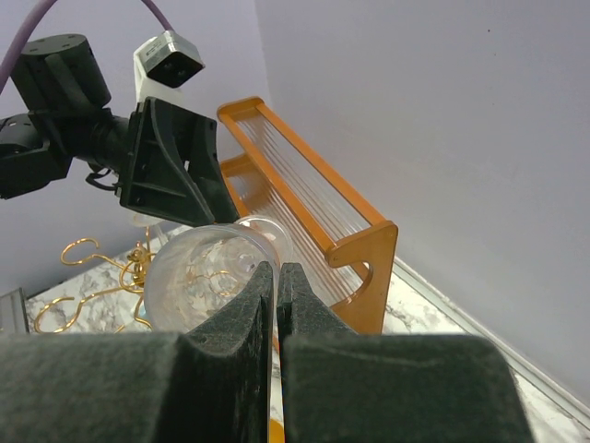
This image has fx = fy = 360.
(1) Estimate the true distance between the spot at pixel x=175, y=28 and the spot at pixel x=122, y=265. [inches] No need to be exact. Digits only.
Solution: 22
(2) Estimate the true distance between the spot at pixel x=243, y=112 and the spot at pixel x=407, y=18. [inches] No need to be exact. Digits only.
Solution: 15
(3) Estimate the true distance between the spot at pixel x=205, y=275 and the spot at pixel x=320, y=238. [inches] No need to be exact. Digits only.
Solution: 13
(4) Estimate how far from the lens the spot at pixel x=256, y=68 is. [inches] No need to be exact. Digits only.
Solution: 36
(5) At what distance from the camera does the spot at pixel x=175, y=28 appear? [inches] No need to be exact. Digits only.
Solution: 30
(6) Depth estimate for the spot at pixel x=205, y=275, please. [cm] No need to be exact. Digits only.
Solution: 17
